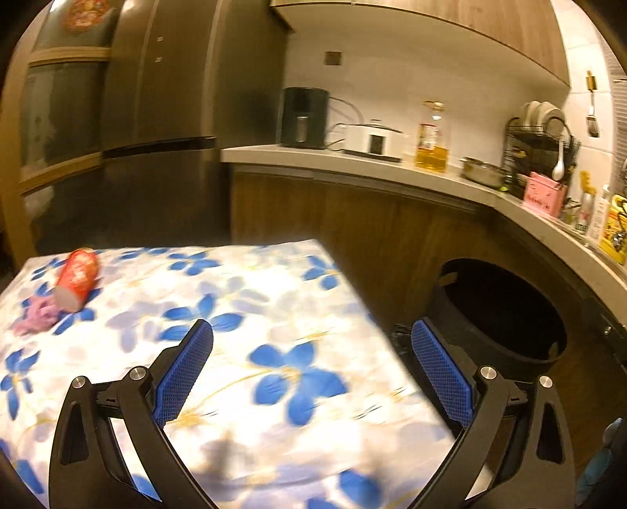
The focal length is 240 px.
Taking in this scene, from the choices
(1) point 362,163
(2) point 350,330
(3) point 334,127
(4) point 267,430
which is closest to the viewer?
(4) point 267,430

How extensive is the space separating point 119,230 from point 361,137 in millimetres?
1208

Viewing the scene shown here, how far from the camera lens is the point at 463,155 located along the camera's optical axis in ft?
3.44

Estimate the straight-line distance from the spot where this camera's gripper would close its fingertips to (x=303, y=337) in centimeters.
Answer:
15.1

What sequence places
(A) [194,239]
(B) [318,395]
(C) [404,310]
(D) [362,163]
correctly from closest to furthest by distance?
(B) [318,395], (D) [362,163], (A) [194,239], (C) [404,310]

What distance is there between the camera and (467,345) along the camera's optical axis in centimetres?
19.0

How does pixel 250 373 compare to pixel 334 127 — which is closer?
pixel 250 373

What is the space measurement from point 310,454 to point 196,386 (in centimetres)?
11.5

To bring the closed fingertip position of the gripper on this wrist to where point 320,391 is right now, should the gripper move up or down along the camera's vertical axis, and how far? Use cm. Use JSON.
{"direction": "down", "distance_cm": 9.2}

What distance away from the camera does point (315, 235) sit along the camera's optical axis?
0.86 metres

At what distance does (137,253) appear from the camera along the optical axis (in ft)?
1.23

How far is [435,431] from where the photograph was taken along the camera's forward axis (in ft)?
0.54

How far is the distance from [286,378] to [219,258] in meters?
0.27

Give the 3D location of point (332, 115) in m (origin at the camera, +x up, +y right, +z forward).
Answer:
(0.741, 0.107, 1.119)

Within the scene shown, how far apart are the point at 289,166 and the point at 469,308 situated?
0.67 metres

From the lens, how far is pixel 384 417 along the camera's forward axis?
7.08 inches

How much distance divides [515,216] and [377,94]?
0.93m

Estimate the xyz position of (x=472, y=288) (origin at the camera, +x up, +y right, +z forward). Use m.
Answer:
(-0.054, 0.269, 0.340)

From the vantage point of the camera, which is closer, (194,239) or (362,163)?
(362,163)

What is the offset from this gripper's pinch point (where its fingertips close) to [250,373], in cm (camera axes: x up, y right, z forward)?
(-7.6, -5.8, 7.4)

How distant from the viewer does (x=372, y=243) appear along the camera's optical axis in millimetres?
823

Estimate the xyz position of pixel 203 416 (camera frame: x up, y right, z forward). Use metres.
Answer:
(-0.133, -0.090, 0.154)

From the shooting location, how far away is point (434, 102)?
2.702ft

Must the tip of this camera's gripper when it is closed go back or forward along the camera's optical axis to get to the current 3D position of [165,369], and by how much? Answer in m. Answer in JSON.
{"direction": "back", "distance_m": 0.063}

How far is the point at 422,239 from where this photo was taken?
2.541ft

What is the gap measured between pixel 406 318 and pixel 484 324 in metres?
0.61

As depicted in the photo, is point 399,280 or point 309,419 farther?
point 399,280
